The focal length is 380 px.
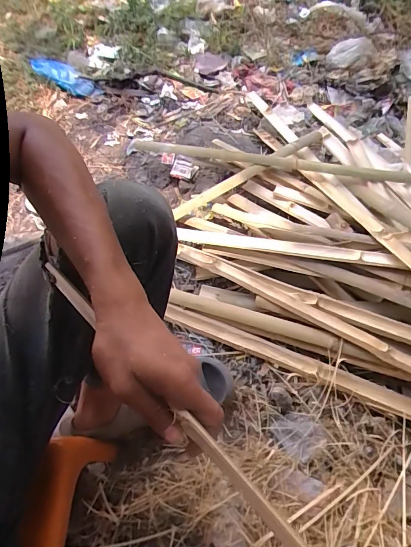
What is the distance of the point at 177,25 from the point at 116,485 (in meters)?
1.541

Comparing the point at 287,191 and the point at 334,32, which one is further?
the point at 334,32

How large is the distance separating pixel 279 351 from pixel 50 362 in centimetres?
51.2

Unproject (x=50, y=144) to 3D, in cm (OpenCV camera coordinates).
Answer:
(-16.4, -13.7, 39.8)

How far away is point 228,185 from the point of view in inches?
41.11

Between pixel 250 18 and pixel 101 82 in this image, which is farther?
pixel 250 18

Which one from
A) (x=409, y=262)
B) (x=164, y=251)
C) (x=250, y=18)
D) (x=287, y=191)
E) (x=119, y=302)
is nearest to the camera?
(x=119, y=302)

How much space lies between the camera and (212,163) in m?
1.078

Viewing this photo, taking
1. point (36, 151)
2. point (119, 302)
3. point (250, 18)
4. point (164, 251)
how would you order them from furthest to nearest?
1. point (250, 18)
2. point (164, 251)
3. point (36, 151)
4. point (119, 302)

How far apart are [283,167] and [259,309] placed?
0.437 m

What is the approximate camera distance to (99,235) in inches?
14.20

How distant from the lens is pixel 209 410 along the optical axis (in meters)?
0.308

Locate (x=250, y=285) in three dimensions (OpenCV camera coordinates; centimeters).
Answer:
(10.4, 2.7, 86.9)

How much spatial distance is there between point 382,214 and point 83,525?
916 mm

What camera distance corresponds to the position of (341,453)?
2.350ft

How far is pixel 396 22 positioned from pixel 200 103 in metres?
0.949

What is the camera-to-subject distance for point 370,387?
0.785 metres

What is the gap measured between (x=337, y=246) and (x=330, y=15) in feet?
3.678

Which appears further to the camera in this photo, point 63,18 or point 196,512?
point 63,18

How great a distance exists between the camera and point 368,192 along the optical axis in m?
0.986

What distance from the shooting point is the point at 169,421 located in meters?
0.309

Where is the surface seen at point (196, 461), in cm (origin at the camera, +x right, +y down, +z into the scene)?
(-1.7, 35.0, 69.9)

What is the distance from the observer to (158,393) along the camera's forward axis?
302 mm
